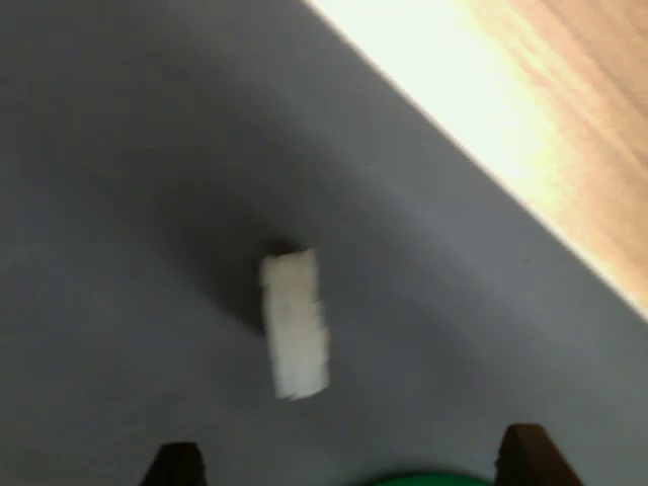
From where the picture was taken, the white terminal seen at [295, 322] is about 5.3 inches away.
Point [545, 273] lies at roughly 6.2 inches from the camera.
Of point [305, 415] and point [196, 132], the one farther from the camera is point [305, 415].
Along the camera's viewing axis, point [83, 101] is 5.3 inches out.
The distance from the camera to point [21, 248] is 5.6 inches.
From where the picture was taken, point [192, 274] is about 5.9 inches away.
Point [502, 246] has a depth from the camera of 6.0 inches.
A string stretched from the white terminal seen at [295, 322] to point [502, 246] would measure 2.2 inches.
